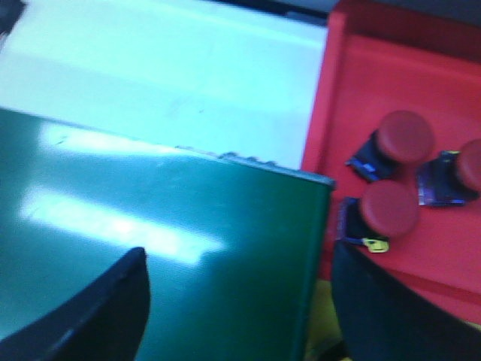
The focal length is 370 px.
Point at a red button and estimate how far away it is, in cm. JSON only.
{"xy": [404, 133], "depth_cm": 25.6}
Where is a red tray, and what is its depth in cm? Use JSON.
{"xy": [393, 59], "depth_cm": 35.5}
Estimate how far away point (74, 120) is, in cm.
33.3
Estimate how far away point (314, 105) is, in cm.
31.1
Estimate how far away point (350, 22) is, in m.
0.343
